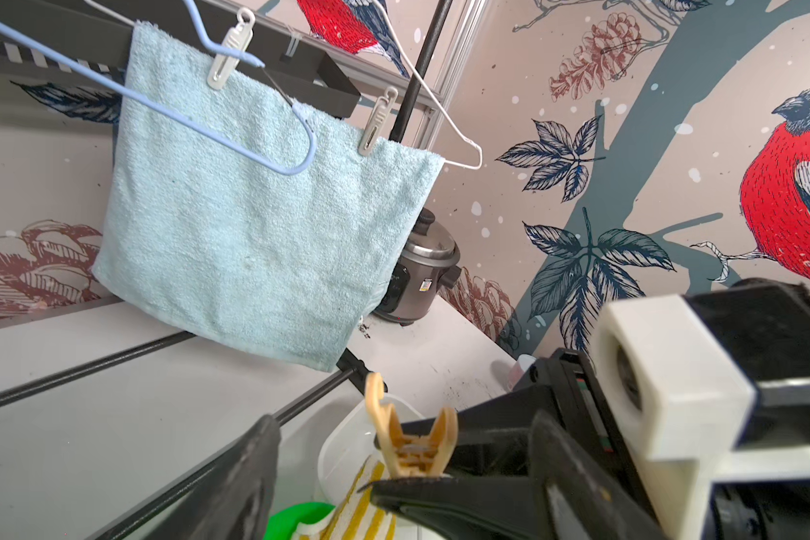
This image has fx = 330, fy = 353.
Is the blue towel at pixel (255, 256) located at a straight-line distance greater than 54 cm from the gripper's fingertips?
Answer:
no
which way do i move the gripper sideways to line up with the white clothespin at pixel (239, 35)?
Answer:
left
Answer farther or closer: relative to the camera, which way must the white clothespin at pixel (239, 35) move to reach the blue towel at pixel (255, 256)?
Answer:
farther
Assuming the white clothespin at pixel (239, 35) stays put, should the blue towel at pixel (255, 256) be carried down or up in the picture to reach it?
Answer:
up
